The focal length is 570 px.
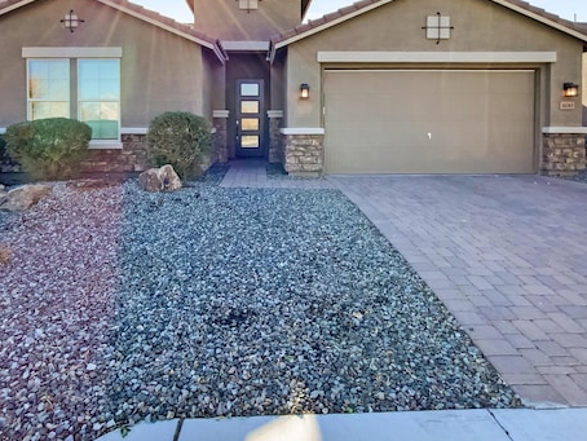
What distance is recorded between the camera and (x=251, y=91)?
17.2 meters

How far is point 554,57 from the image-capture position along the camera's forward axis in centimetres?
1284

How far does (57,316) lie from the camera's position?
14.4ft

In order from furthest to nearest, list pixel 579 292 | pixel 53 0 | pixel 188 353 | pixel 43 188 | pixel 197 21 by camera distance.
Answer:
pixel 197 21
pixel 53 0
pixel 43 188
pixel 579 292
pixel 188 353

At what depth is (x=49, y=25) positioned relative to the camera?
12.5 m

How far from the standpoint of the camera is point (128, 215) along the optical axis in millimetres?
7940

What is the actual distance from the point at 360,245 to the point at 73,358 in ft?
12.0

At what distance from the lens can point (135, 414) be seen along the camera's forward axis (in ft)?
10.3

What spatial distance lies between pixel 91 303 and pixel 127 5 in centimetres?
946

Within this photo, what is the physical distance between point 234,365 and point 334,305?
1.25 metres

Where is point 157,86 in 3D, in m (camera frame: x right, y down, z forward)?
(-3.02, -2.96, 12.58)

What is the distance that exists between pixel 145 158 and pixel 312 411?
402 inches

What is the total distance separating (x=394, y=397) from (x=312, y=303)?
4.69 ft

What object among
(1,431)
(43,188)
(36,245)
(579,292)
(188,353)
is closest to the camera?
(1,431)

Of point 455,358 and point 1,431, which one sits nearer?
point 1,431

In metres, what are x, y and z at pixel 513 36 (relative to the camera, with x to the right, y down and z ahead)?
(4.79, -3.99, 12.87)

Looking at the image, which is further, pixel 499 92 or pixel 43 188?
pixel 499 92

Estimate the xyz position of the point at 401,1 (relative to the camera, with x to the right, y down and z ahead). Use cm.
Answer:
(231, -469, 1261)

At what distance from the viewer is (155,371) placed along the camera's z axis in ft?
11.7

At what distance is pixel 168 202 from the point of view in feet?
29.0

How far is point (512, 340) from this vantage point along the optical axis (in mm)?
4148

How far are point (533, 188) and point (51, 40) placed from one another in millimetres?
10596

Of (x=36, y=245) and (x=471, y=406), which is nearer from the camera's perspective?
(x=471, y=406)
